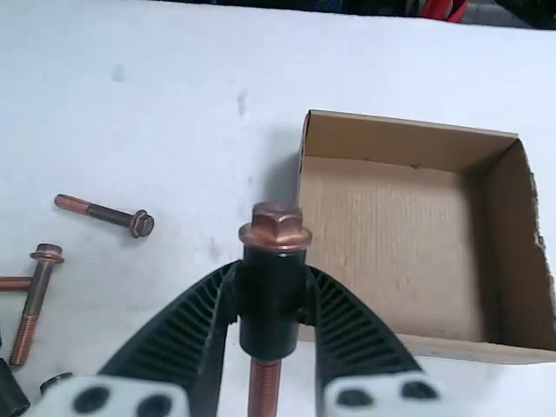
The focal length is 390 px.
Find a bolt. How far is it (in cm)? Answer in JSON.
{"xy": [140, 223], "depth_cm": 26.0}
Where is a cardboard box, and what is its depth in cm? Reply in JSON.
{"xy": [420, 210], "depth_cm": 28.9}
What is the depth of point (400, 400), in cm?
7.4
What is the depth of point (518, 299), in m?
0.251
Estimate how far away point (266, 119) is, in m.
0.319
